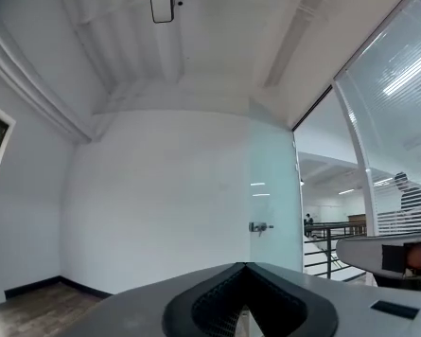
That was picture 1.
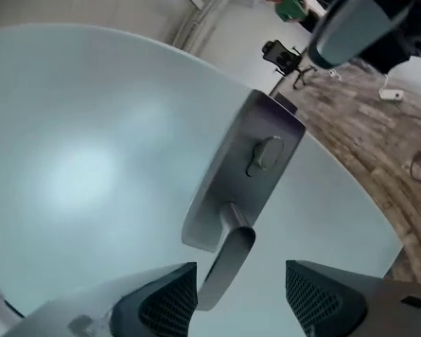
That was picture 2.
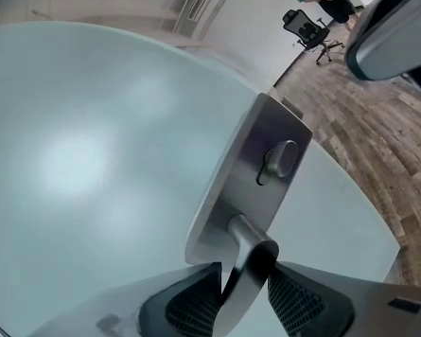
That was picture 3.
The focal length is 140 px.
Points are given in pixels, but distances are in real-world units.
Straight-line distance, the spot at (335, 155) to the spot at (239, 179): 1.41 metres.
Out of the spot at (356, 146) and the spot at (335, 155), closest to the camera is the spot at (356, 146).
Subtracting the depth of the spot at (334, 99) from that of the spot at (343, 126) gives -0.27 metres.
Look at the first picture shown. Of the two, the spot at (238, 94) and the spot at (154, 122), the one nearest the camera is the spot at (154, 122).
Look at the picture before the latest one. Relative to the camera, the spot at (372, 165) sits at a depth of 0.62 metres.
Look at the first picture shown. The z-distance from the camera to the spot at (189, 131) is 1.92 metres.
